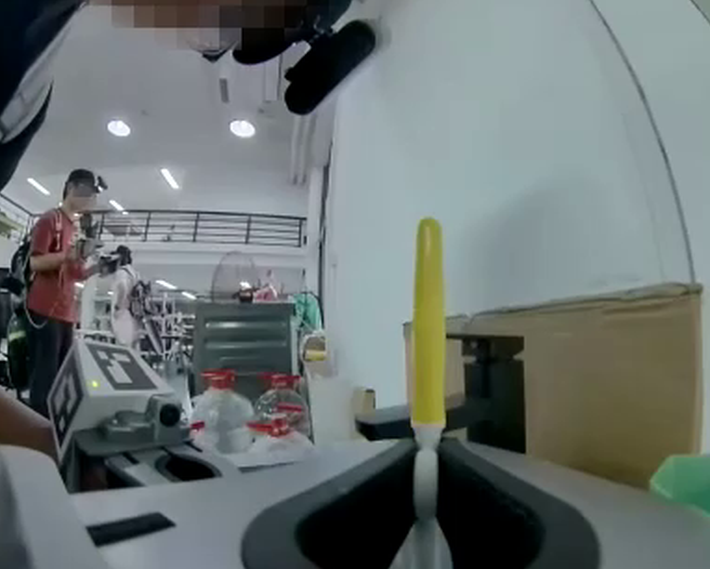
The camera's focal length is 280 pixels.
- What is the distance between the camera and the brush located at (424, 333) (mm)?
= 110
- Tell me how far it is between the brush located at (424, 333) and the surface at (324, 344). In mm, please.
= 2570
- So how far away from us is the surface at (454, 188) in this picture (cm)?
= 55.9
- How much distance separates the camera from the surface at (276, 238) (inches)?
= 259.3
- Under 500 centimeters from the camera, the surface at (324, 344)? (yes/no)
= yes
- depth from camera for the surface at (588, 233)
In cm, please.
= 24.9
